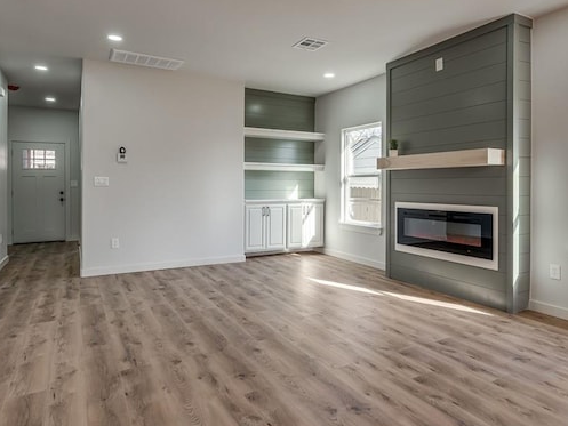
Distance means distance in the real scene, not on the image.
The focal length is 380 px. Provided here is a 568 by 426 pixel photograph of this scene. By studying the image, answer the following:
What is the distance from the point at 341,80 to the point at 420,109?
167cm

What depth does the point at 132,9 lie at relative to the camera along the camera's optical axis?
11.0ft

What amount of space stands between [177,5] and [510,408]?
12.2ft

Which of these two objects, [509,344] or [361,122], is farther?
[361,122]

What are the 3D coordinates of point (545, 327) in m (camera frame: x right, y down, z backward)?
(2.18, 0.95, -3.25)

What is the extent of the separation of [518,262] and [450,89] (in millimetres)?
1858

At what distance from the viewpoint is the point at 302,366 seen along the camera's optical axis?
8.34 feet

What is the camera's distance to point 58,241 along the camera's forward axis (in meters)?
7.95

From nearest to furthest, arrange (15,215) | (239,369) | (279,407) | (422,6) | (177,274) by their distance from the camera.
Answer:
(279,407)
(239,369)
(422,6)
(177,274)
(15,215)

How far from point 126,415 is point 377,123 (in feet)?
15.4

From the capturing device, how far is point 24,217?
770 cm

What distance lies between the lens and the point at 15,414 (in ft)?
6.57

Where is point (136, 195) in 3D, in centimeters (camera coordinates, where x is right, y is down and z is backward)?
(-199, -24, -517)

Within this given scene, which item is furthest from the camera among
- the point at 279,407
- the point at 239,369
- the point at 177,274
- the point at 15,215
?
the point at 15,215

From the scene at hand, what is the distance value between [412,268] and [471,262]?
0.82m

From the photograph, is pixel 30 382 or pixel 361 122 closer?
pixel 30 382

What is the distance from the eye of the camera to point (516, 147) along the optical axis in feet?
11.5

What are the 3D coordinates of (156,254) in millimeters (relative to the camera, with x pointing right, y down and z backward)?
(-1767, 561, -5332)

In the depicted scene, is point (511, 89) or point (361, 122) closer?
point (511, 89)

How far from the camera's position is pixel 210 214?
225 inches

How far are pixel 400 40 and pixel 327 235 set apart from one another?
345 cm

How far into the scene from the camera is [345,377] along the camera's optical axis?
94.3 inches

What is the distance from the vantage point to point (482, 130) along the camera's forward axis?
3.74 m
